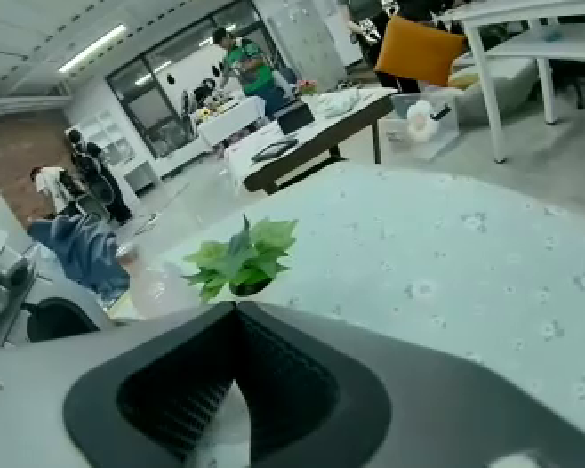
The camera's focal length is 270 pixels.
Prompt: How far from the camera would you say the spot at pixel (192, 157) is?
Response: about 421.5 centimeters

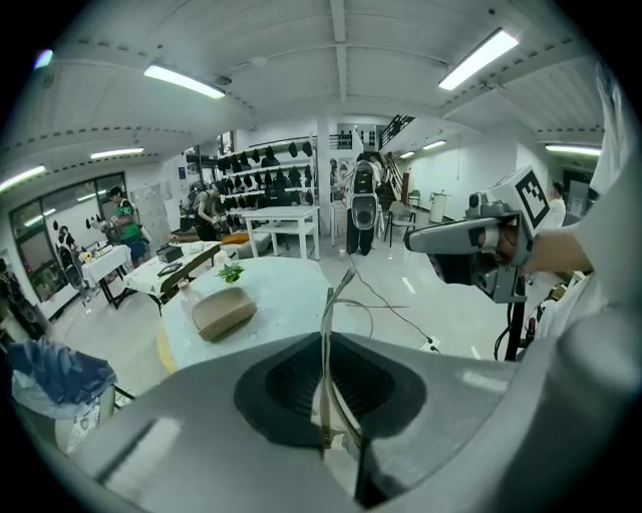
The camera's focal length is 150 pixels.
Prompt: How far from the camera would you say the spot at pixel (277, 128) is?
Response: about 520.0 centimeters

